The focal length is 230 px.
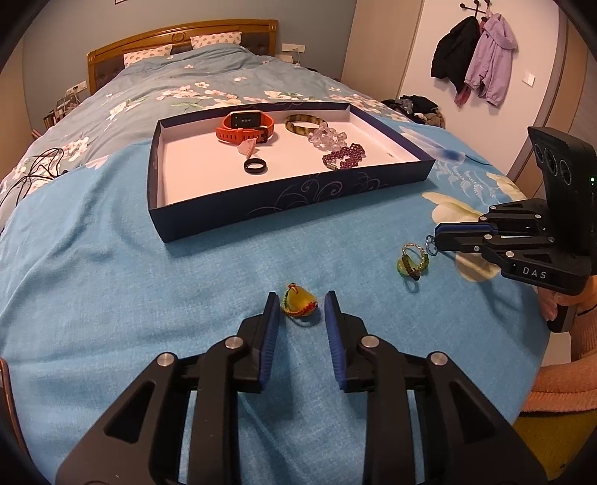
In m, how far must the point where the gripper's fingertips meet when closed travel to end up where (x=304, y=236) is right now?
0.053

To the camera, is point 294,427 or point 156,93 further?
point 156,93

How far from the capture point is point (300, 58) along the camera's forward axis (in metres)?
1.846

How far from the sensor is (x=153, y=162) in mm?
163

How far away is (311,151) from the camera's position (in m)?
0.252

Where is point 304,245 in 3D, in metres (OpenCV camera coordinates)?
(0.002, 0.003, 0.162)

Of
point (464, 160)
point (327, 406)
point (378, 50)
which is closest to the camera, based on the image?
point (327, 406)

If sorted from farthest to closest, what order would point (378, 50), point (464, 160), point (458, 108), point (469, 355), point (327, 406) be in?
point (378, 50)
point (458, 108)
point (464, 160)
point (469, 355)
point (327, 406)

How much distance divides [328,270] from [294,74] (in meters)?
1.282

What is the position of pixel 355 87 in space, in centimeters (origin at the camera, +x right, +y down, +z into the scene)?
(58.7, -166.2, 204.0)

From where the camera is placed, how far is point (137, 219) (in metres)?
0.153

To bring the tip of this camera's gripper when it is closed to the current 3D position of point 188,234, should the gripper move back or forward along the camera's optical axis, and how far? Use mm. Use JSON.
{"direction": "forward", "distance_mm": 20}

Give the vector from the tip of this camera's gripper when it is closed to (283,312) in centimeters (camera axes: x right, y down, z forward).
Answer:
(-1.0, 0.6, -0.4)

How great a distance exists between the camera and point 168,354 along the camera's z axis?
0.066 m

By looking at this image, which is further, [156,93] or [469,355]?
[156,93]

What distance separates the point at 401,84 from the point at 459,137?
2.382 feet

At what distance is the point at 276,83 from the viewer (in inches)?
34.21

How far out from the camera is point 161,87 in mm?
566

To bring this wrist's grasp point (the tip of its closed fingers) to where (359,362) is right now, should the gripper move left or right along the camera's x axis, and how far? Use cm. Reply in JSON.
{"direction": "right", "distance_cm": 2.1}

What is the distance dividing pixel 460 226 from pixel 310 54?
2575mm

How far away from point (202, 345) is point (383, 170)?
0.202m

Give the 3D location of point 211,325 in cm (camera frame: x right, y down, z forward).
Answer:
(-5.0, 4.7, 11.4)

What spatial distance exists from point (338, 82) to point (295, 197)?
1199 millimetres

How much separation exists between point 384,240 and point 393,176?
0.080 m

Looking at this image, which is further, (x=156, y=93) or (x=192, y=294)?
(x=156, y=93)

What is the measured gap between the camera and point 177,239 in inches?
5.83

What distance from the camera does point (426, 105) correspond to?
4.290 feet
